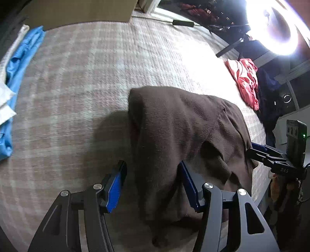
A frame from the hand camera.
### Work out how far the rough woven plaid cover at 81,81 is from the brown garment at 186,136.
7.9 inches

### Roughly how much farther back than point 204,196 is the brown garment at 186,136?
1.8 inches

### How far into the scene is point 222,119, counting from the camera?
5.6 inches

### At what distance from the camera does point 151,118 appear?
4.1 inches

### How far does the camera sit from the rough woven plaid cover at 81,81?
7.0 inches

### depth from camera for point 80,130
6.5 inches

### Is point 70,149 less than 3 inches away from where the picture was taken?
No

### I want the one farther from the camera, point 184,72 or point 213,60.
Point 213,60

